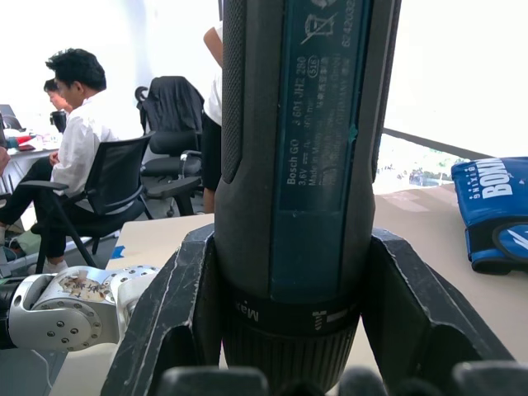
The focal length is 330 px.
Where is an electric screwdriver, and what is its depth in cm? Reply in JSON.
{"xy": [308, 62], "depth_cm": 5.7}
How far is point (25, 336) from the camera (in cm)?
25.4
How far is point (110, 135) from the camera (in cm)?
146.1
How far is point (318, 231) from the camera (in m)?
0.065
